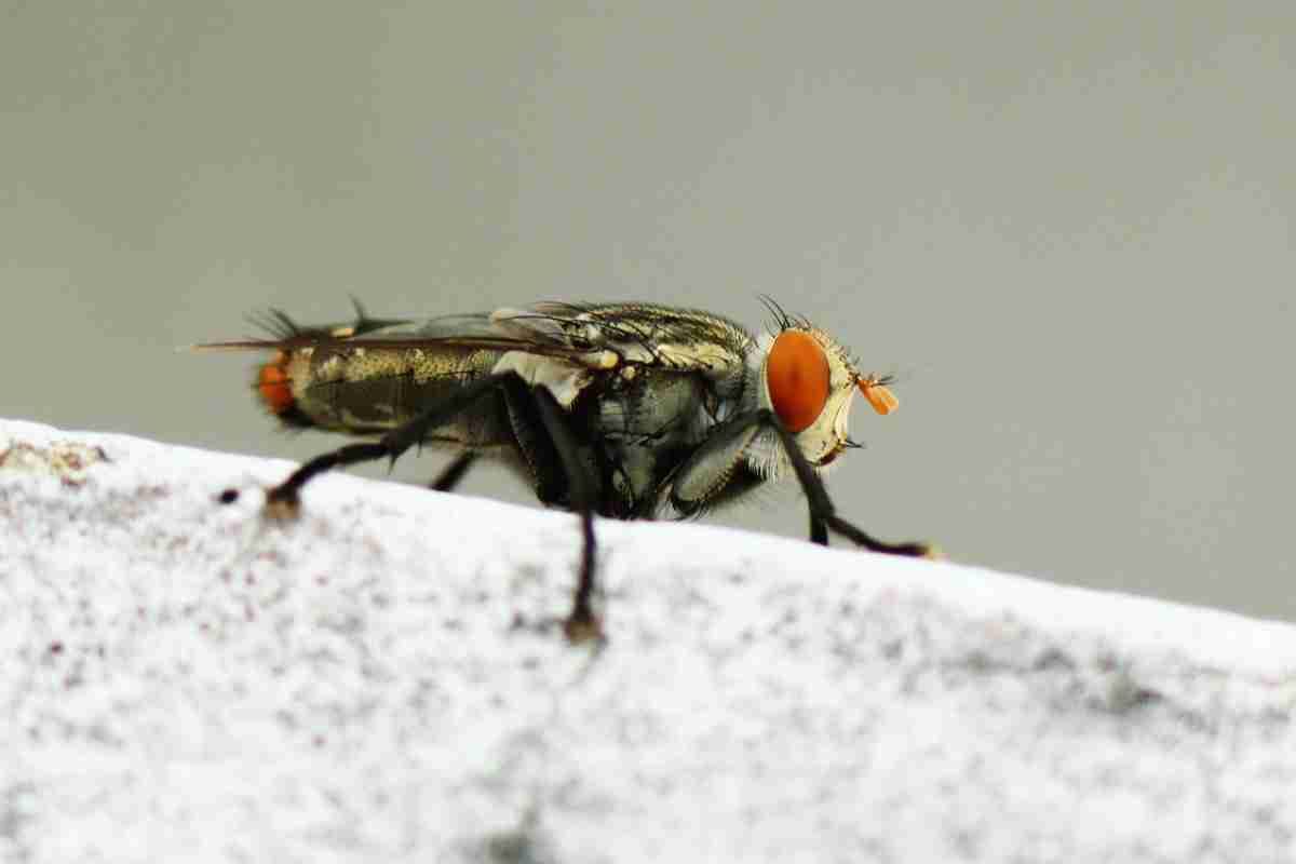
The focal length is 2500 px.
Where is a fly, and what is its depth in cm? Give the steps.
Position in the image: (581, 409)
Edge pixels: (202, 348), (892, 409)
Apparent span = sqrt((892 - 202)^2 + (409 - 348)^2) = 693 px
Physical span: about 1.1 cm
Distance from the camera = focal length * physical span / apparent span = 2500 * 1.1 / 693 = 4.0 cm
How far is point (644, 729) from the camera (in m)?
0.029
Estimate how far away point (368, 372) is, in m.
0.040
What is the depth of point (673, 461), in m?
0.039
